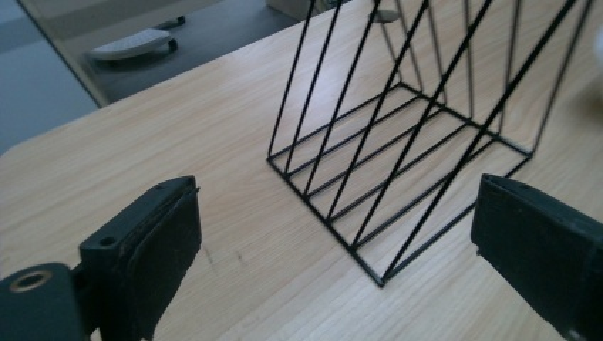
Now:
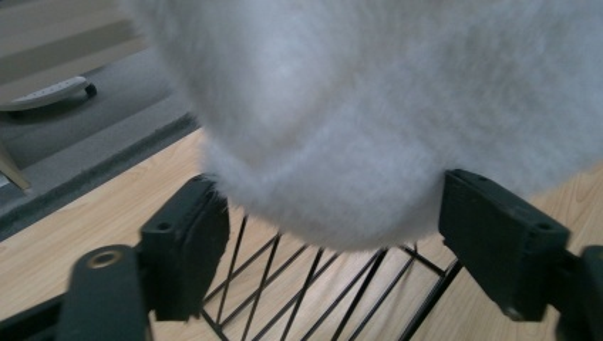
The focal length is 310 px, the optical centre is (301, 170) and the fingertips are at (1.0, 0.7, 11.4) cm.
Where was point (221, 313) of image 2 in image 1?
[288, 166]
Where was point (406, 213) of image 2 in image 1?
out of view
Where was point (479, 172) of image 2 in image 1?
out of view
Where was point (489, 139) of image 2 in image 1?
out of view
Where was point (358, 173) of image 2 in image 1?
out of view
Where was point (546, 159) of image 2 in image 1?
out of view
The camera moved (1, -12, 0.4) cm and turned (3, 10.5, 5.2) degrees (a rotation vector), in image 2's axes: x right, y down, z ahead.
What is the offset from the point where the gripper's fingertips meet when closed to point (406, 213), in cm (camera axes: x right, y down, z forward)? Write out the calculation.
In image 1: out of view, so can't triangulate
Estimated depth ≈ 10.9 cm
Right of the camera = (x - centre x) · depth / focal length = (406 - 301) · 10.9 / 310 = 3.7 cm
Down from the camera = (y - centre y) · depth / focal length = (213 - 170) · 10.9 / 310 = 1.5 cm
Offset = (right, down, depth) - fingertips = (3.7, 1.5, 10.9) - (1.0, 0.7, 11.4) = (2.7, 0.8, -0.5) cm
Would closing now pinch that exact spot? maybe
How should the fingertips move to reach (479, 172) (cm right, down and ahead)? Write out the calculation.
In image 1: out of view, so can't triangulate
Estimated depth ≈ 10.7 cm
Right of the camera = (x - centre x) · depth / focal length = (479 - 301) · 10.7 / 310 = 6.1 cm
Down from the camera = (y - centre y) · depth / focal length = (172 - 170) · 10.7 / 310 = 0.1 cm
Offset = (right, down, depth) - fingertips = (6.1, 0.1, 10.7) - (1.0, 0.7, 11.4) = (5.1, -0.6, -0.7) cm
Would closing now pinch that exact spot? no
